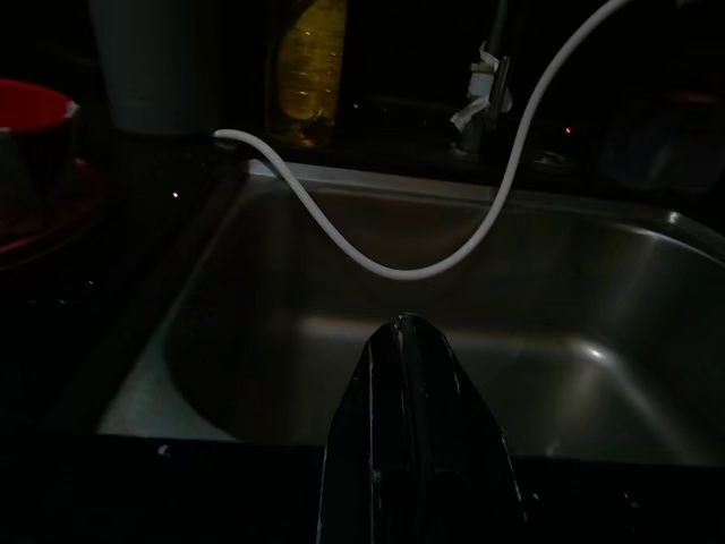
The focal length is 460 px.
Operator: Depth of point 679,151 from the viewer (inches)? Just the number.
Robot: 21.3
Operator: Could you tell me how far apart point 689,145 and point 341,40 really are (inches)? Just the number.
Robot: 16.8
Operator: What is the depth value of point 619,400 (inches)? Just the number.
Robot: 21.0
Operator: At what distance from the camera does point 689,145 appear (inches)? Just the number.
Robot: 21.2
Operator: Please estimate how far point 308,150 lies from point 619,400. In inches, please. Just the number.
Robot: 18.2
